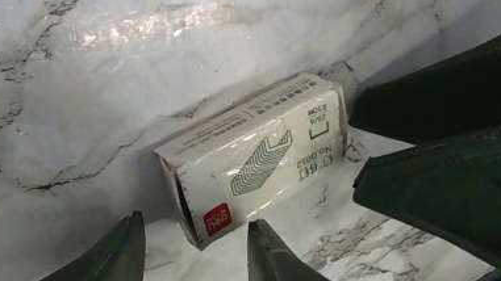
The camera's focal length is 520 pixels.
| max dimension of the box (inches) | 2 |
